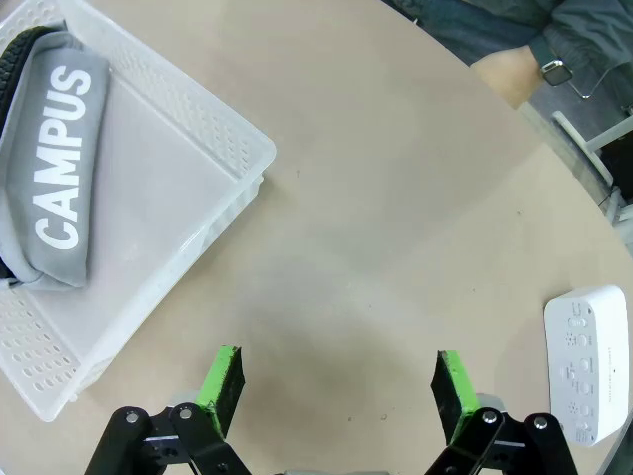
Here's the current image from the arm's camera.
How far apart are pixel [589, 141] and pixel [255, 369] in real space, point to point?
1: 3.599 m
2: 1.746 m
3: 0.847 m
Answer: 2
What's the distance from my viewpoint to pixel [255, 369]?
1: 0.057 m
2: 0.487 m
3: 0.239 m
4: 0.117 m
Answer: 3
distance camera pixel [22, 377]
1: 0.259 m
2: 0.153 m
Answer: 2
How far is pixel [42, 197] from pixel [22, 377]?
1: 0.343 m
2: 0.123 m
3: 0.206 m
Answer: 2
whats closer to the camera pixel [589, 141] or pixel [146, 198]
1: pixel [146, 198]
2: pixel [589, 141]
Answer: 1
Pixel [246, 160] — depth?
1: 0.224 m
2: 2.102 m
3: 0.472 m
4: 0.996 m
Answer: 1
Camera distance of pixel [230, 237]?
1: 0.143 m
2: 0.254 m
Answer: 2
